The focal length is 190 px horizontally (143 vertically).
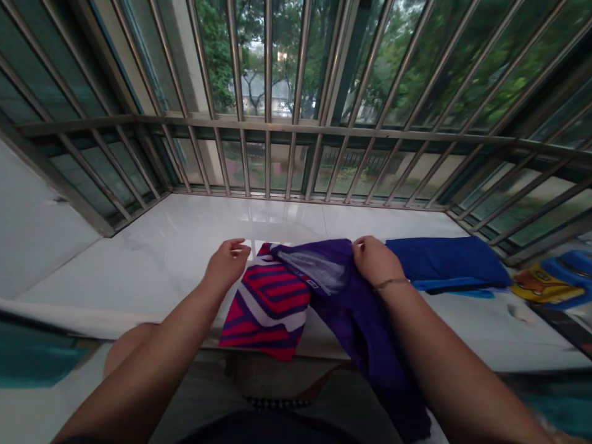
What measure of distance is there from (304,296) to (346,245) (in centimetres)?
18.2

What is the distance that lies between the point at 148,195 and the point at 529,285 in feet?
4.630

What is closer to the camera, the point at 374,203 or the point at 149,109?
the point at 149,109

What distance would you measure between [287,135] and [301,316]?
781 millimetres

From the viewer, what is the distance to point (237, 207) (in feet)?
3.387

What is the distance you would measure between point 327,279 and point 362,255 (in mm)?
103

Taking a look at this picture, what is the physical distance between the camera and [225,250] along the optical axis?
0.412 metres

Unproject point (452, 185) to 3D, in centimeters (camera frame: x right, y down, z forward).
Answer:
(77.6, -24.4, 98.2)

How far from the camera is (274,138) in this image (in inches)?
30.02

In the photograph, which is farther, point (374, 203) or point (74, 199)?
point (374, 203)

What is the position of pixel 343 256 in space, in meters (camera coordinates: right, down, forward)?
(0.110, 0.106, 0.463)

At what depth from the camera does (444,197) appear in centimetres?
103.4

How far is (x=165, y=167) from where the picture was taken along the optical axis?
86.5 cm

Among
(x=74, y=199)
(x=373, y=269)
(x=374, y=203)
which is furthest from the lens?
(x=374, y=203)

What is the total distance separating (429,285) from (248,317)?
0.505m

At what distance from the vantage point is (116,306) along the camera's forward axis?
60.8cm

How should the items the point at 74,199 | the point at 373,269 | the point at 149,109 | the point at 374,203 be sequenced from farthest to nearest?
the point at 374,203
the point at 149,109
the point at 74,199
the point at 373,269

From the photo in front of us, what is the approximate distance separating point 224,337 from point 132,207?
800 millimetres

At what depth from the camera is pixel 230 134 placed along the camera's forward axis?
786 mm

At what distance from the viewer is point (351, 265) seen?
0.444 metres

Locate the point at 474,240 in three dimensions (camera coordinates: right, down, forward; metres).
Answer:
(0.499, 0.067, 0.565)

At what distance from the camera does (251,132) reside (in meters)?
0.724
